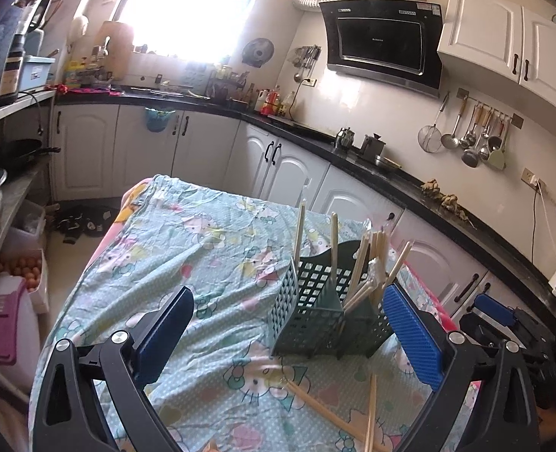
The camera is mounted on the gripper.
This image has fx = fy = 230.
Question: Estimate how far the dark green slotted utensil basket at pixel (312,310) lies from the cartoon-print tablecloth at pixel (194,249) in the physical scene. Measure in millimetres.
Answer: 253 mm

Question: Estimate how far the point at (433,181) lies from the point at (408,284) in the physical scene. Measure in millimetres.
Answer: 733 mm

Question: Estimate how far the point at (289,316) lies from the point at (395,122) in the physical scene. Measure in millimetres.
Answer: 1420 mm

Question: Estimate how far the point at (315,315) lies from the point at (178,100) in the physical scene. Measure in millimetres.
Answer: 1421 mm

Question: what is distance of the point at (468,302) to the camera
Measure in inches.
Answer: 22.5 in

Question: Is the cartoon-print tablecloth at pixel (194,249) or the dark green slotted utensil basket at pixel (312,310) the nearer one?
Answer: the dark green slotted utensil basket

